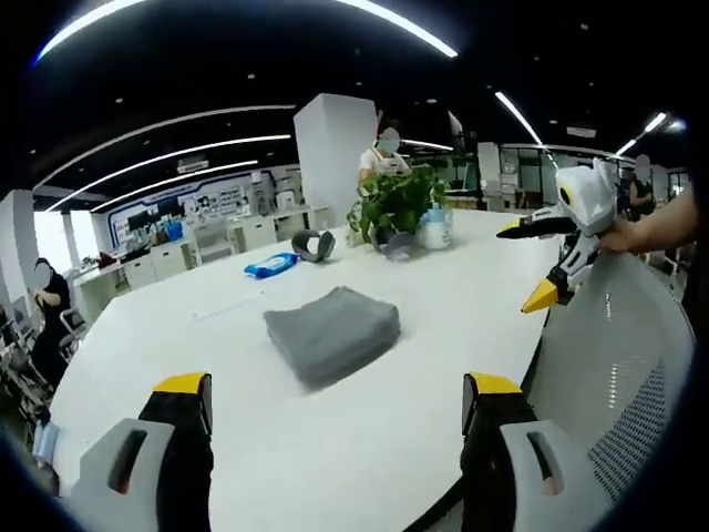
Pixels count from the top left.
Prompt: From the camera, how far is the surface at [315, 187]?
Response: roughly 366.1 cm

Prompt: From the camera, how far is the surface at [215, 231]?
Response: roughly 247.1 cm

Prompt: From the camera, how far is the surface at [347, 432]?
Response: roughly 21.1 cm

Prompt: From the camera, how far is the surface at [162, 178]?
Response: roughly 457.9 cm

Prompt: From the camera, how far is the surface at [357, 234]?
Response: roughly 88.0 cm

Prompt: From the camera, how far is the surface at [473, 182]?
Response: roughly 172.5 cm

